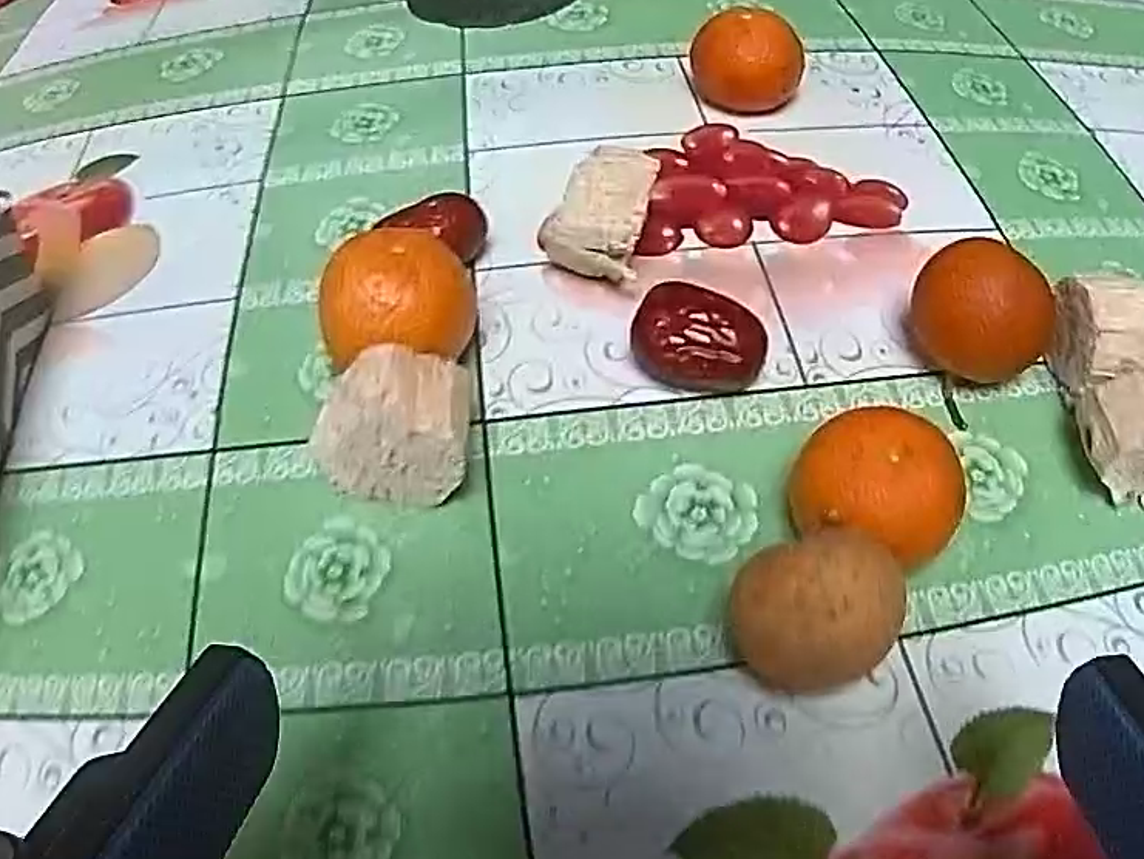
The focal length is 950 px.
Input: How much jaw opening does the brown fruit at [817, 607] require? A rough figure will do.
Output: About 3 centimeters.
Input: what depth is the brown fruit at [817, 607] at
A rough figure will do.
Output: About 14 centimeters.
